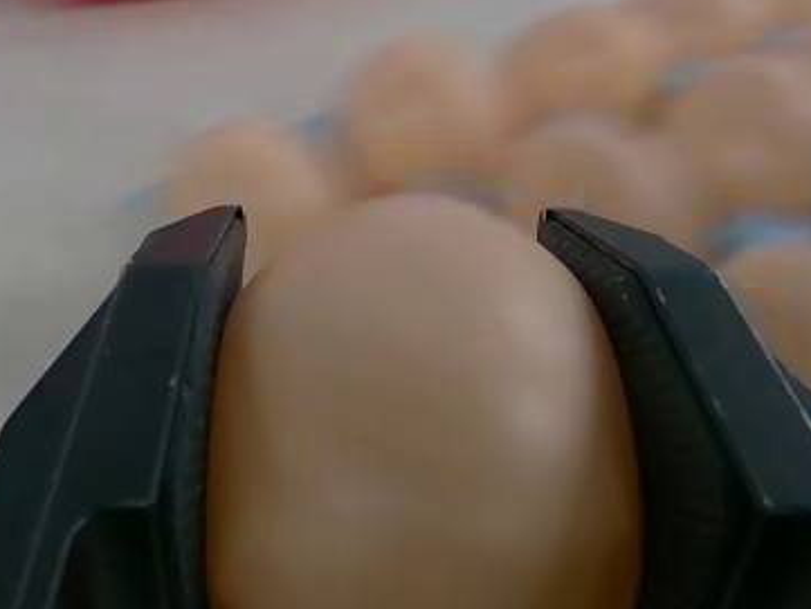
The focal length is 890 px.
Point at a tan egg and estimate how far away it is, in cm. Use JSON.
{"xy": [425, 506], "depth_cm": 6.6}
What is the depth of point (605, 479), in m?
0.069
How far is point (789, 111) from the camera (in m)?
0.207
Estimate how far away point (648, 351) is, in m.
0.071
